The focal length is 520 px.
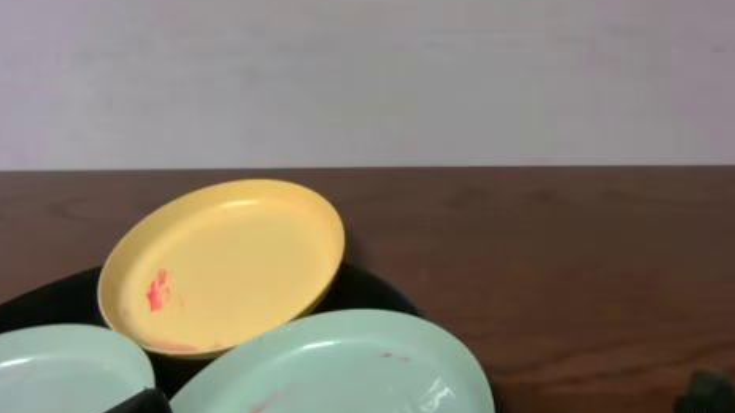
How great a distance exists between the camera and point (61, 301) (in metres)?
0.410

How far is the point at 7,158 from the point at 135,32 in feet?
0.859

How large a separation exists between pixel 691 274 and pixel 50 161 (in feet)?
2.390

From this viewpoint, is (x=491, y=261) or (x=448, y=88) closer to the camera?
(x=491, y=261)

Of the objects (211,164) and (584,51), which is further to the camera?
(211,164)

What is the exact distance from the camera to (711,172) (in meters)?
0.548

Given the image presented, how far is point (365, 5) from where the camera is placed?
1.769 feet

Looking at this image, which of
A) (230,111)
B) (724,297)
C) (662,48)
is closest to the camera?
(724,297)

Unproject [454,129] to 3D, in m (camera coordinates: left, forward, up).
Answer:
(-0.102, 0.590, 0.088)

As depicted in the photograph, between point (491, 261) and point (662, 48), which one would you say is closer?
point (491, 261)

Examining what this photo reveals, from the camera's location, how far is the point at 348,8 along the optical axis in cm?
54.3

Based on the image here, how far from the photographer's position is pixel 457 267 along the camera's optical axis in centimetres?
43.1

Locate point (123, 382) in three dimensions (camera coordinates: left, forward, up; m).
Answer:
(0.151, 0.327, -0.109)

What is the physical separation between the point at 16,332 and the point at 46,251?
0.577ft

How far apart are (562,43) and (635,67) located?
0.083 m

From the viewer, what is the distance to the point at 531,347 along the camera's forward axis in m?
0.338

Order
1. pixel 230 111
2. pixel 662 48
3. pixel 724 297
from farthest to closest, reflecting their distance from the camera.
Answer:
pixel 230 111 → pixel 662 48 → pixel 724 297

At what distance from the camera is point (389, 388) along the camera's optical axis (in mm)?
294

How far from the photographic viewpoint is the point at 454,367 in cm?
28.4

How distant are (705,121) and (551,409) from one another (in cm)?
42.5

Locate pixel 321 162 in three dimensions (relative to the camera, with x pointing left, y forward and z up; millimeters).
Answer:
(53, 633, 52)

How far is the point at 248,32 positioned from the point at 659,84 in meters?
0.443

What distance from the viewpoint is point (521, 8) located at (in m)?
0.519
